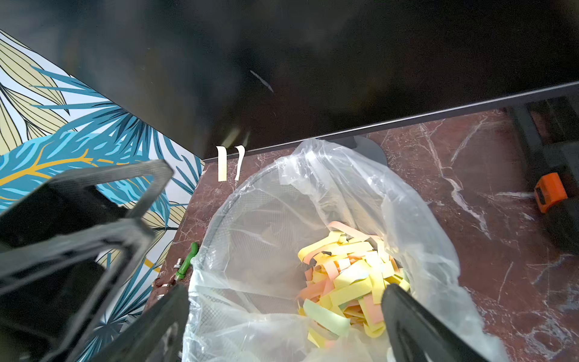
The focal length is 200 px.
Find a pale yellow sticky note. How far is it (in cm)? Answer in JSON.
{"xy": [340, 296], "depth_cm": 32.7}
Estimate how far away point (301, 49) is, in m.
0.22
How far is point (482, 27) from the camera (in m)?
0.18
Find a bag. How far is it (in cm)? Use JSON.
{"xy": [322, 185], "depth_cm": 23.0}
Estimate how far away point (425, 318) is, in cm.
7.2
